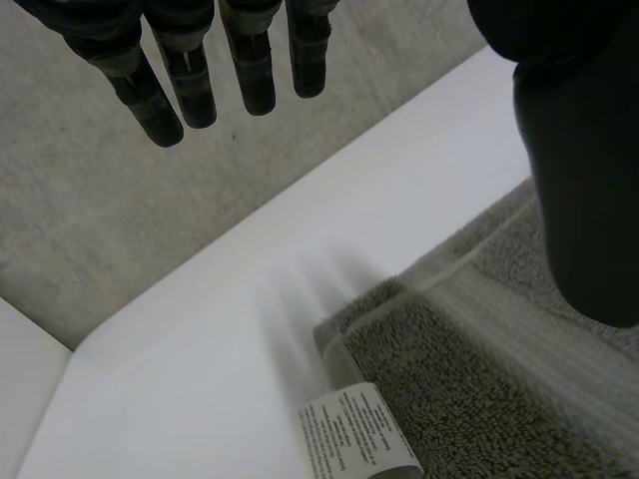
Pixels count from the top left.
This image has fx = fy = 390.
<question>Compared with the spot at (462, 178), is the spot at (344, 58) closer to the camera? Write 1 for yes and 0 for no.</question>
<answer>0</answer>
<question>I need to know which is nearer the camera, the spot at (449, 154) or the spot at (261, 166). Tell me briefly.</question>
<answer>The spot at (449, 154), I think.</answer>
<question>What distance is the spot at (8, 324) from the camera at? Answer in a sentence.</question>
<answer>It's roughly 46.6 centimeters from the lens.</answer>
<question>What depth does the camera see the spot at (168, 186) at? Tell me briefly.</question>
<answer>51.5 centimeters, roughly.</answer>
